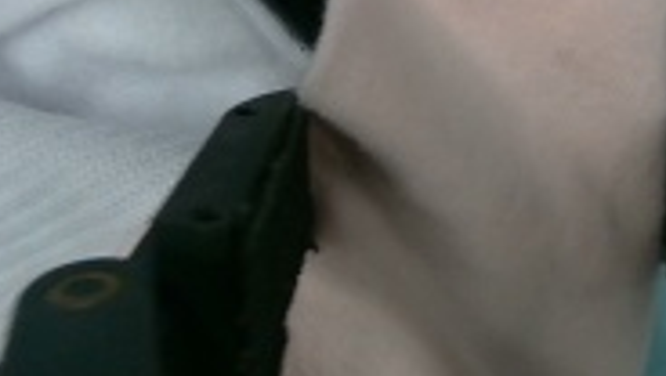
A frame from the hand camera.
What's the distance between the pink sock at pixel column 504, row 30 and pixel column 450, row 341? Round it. Roughly 0.04 m.
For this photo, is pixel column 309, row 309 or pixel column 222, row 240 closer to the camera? Going with pixel column 222, row 240.
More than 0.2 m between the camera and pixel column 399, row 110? no
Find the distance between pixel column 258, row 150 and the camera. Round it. The depth is 0.08 m.
